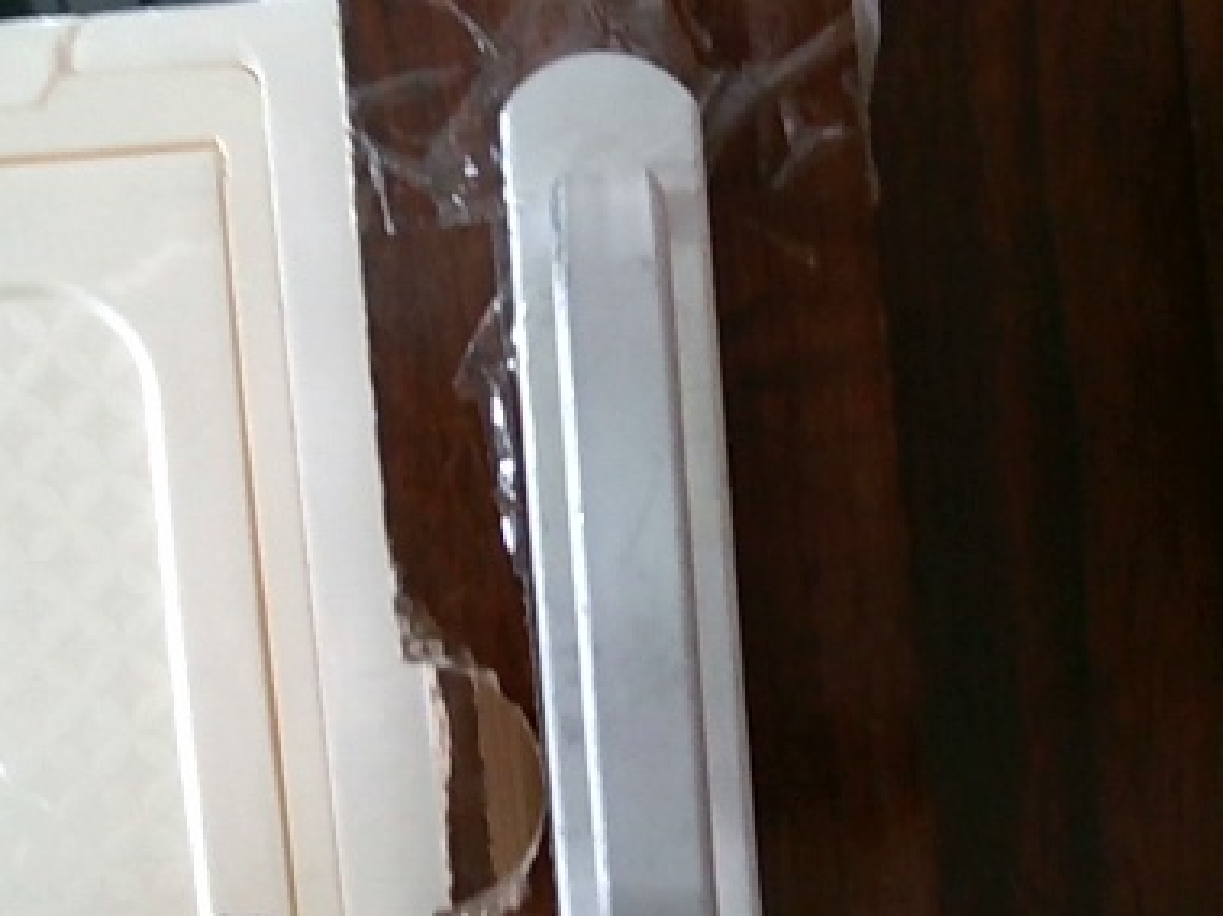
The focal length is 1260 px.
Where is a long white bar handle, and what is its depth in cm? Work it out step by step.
Location: (630, 659)
Edges: (539, 654), (738, 639)
Apparent size = √((738 - 539)² + (654 - 639)²) = 200 px
Physical size ≈ 2.6 cm
Distance = focal length · physical size / apparent size = 1260 · 2.6 / 200 = 16.4 cm
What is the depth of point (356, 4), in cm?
18.3
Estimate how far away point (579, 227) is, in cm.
15.9
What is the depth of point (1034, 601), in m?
0.30
